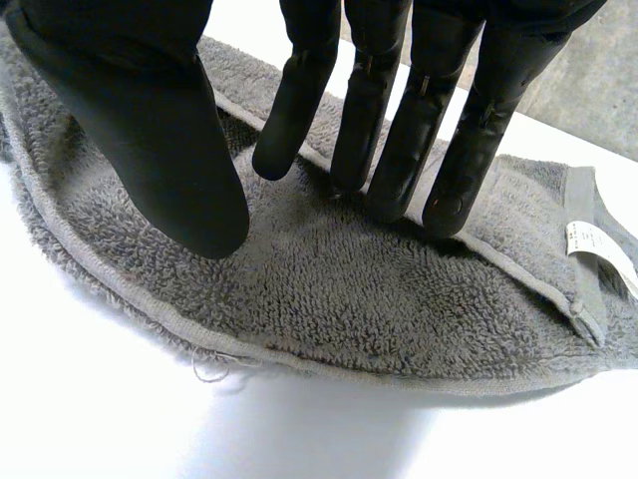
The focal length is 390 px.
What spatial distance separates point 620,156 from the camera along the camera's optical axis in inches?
22.12

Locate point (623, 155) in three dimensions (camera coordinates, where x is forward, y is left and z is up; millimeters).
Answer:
(563, -446, 117)

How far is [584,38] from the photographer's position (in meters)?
0.556

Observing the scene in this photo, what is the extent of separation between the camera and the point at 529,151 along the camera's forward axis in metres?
0.505

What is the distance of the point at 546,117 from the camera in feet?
2.020

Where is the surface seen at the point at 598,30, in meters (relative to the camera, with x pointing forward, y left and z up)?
(0.545, -0.396, 0.288)

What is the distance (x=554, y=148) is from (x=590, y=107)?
11.1 cm

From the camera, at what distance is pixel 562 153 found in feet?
1.727

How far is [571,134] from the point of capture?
0.599 metres

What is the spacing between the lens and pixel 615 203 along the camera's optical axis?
0.431 meters

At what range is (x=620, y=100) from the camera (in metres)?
0.549
